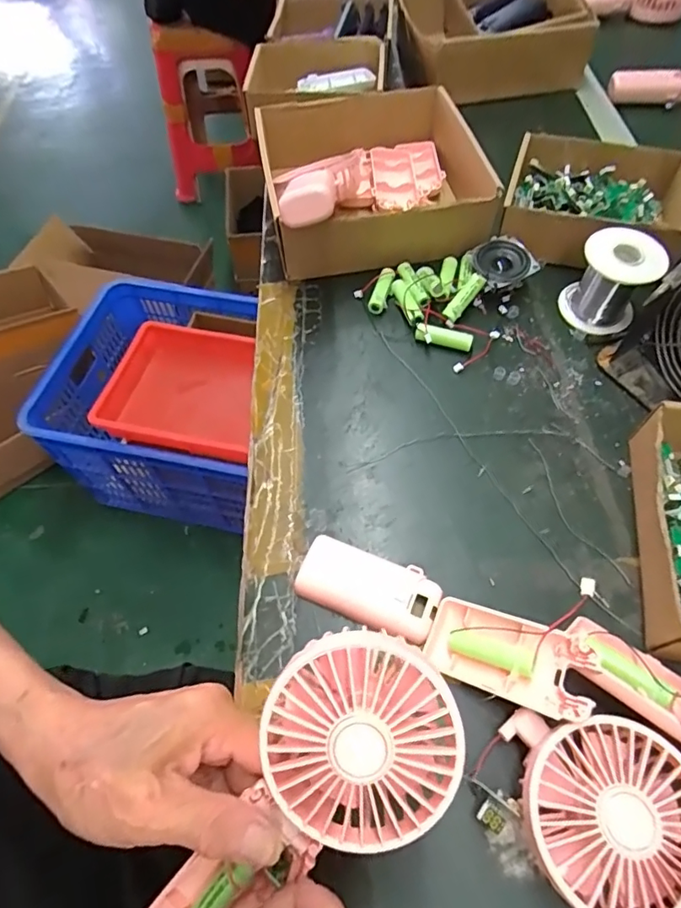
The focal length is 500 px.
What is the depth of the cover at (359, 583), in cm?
33.4
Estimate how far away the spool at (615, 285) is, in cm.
44.4
